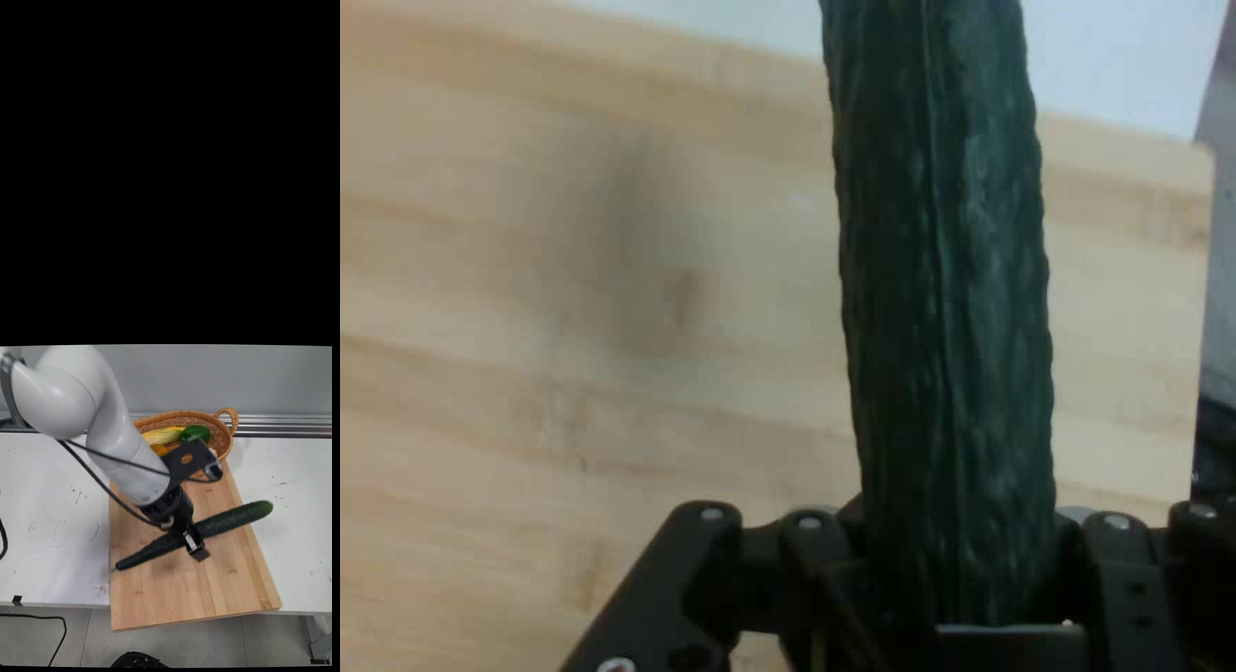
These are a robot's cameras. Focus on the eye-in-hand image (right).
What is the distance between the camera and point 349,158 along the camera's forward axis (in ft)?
0.954

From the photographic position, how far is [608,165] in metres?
0.300

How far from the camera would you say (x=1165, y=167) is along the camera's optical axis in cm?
32.2

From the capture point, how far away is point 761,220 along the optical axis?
302 mm

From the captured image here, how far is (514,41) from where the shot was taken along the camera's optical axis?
0.305m

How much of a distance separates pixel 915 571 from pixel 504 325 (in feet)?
0.672

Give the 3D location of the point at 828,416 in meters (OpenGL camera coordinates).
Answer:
(0.013, -0.028, -0.292)

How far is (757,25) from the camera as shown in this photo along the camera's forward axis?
317 millimetres

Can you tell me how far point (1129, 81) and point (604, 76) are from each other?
0.658 feet

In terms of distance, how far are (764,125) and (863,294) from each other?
19.8cm

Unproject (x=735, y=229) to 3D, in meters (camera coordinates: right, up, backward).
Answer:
(-0.019, 0.038, -0.300)

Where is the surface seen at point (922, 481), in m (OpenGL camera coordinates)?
(0.019, -0.021, -0.119)

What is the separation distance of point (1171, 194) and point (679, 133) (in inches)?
7.23

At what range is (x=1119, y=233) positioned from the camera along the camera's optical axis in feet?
1.033

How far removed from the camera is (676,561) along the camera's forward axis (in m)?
0.122

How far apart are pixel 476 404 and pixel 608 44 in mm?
137

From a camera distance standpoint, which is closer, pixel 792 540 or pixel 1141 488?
pixel 792 540

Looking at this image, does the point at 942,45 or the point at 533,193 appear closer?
the point at 942,45

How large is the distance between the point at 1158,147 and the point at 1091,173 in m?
0.029

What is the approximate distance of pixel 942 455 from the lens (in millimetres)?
118
